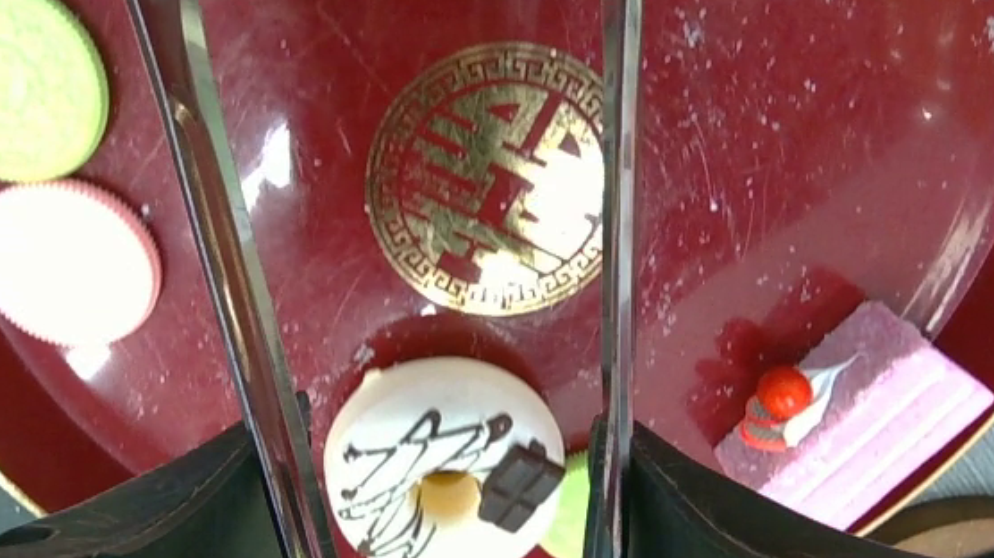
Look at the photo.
* **measured fingertip distance to the pink cake slice at <903, 397>:** 12.5 cm.
* **hand lateral shift for the white donut at <426, 415>:** Left 0.5 cm.
* **the white donut at <426, 415> forward distance from tips along the gripper's axis:** 1.5 cm.
